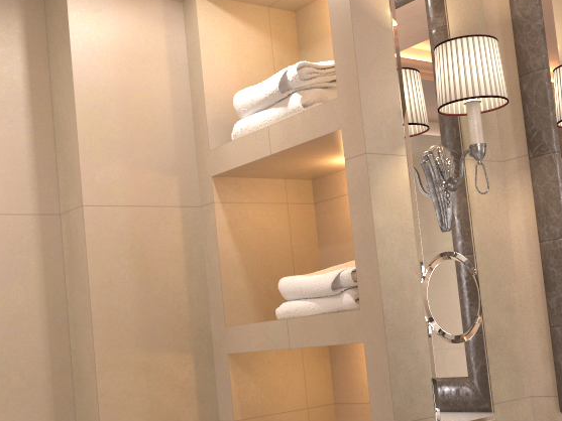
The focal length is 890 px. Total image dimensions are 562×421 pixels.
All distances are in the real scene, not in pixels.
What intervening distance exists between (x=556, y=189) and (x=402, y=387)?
646 millimetres

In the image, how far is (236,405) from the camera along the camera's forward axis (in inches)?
102

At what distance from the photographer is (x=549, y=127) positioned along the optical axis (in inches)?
88.4

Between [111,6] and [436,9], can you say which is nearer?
[436,9]

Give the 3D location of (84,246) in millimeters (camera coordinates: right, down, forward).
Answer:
(-534, 99, 2499)

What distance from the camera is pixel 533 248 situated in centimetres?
232

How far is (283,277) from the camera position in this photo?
2763 mm

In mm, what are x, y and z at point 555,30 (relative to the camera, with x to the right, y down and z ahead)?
(700, -460, 2249)

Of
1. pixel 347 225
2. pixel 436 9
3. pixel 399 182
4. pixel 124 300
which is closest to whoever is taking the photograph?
pixel 399 182

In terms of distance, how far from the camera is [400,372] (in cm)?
207

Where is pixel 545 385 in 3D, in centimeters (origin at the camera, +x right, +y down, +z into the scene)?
(69, 46, 229)

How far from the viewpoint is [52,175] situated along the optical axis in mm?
2633

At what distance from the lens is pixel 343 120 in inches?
86.1

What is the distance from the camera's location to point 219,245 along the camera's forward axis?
2650 millimetres

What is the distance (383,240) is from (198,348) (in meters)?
0.79

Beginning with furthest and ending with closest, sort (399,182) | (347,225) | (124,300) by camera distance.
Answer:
(347,225)
(124,300)
(399,182)

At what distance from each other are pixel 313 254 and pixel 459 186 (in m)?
0.76

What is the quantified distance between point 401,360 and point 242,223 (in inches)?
31.9

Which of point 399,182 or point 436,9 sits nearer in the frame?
point 399,182

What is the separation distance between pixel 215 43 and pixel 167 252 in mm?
654

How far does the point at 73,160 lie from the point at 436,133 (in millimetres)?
1015

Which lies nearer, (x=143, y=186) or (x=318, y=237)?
(x=143, y=186)

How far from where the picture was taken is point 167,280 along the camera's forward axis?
2618 mm
